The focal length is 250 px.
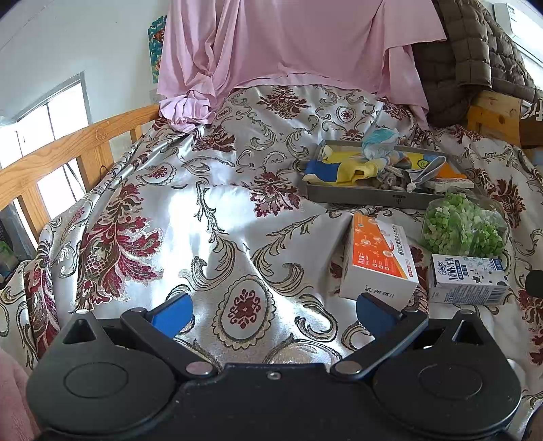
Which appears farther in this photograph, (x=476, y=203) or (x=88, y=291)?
(x=476, y=203)

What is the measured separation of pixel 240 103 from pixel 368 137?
52.4 cm

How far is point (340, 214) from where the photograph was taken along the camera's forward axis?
1.151ft

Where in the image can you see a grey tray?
(367, 197)

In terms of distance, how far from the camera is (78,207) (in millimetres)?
310

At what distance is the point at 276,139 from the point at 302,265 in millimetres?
439

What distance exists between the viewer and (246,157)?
60.3 cm

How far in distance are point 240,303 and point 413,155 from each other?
587mm

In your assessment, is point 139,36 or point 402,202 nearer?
point 402,202

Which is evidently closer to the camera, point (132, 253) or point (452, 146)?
point (132, 253)

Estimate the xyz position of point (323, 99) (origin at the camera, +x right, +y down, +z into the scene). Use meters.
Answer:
(0.158, -0.434, 0.725)

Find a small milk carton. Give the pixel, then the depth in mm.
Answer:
(468, 278), 236 mm

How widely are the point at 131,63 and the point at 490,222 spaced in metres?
1.57

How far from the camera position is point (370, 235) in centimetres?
29.4

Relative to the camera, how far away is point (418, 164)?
1.812 feet

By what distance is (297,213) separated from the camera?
0.41m

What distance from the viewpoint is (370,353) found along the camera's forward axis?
62mm

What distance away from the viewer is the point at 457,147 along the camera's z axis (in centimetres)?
56.7

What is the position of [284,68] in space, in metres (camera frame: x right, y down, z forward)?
(0.042, -0.663, 0.858)
